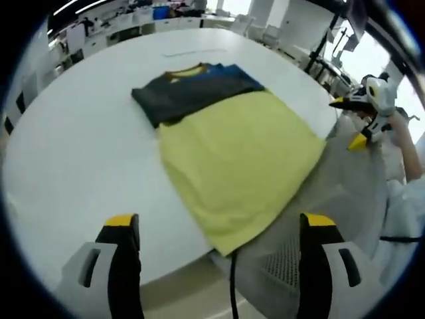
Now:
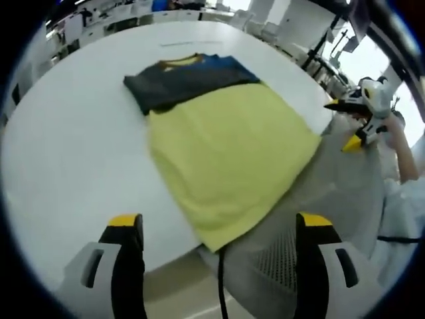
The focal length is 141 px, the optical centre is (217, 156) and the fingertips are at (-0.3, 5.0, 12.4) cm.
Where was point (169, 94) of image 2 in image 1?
[175, 106]
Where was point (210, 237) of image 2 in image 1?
[221, 242]
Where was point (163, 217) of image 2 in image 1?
[176, 224]
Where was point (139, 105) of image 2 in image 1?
[149, 118]
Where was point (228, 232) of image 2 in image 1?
[238, 237]
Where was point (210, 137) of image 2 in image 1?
[217, 147]
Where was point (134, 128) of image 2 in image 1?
[144, 141]
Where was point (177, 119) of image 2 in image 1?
[186, 131]
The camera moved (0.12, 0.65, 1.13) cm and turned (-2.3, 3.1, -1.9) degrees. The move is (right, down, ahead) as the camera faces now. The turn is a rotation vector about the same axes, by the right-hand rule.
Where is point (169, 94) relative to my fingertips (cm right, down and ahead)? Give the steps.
Same point in image 1: (175, 106)
Lens distortion: too large to triangulate
Estimated depth ≈ 24.7 cm
Right of the camera ≈ -9.6 cm
Down from the camera ≈ -12.1 cm
From the fingertips = (right, down, depth) - fingertips = (-9.6, -12.1, 24.7) - (-0.3, 5.0, 12.4) = (-9.3, -17.1, 12.3) cm
Between the fingers? no
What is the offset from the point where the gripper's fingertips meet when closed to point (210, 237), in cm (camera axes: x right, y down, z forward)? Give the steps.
Same point in image 1: (221, 242)
Lens distortion: too large to triangulate
Estimated depth ≈ 15.9 cm
Right of the camera ≈ -0.9 cm
Down from the camera ≈ 10.3 cm
From the fingertips = (right, down, depth) - fingertips = (-0.9, 10.3, 15.9) - (-0.3, 5.0, 12.4) = (-0.6, 5.3, 3.5) cm
Between the fingers? no
